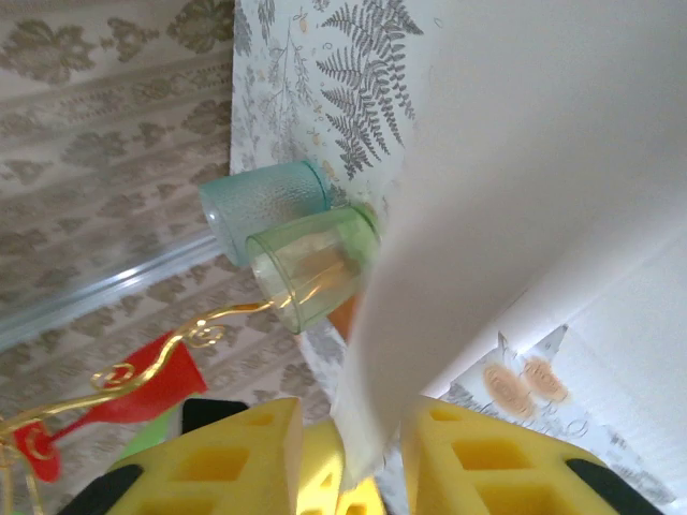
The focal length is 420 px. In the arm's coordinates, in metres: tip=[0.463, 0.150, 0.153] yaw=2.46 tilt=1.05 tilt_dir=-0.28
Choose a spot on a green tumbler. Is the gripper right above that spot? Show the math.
Green tumbler: pixel (311, 262)
Spot straight below the gripper: (676, 211)
Offset right in the image ≈ -0.155 m
Offset up in the image ≈ -0.119 m
Image right, in the arm's axes = (cos(yaw), sin(yaw)) = (cos(2.46), sin(2.46)) = (-0.777, 0.630)
Image up, in the arm's axes = (-sin(yaw), cos(yaw)) = (-0.630, -0.777)
Move = offset right × image right + offset up × image up = -0.155 × (-0.777, 0.630) + (-0.119) × (-0.630, -0.777) = (0.195, -0.005) m
New position = tip + move = (0.463, 0.150) + (0.195, -0.005) = (0.658, 0.145) m
Distance to move = √(0.195² + (-0.005)²) = 0.195 m
Lined up (within 0.02 m)? 0.195 ≥ 0.02, so no
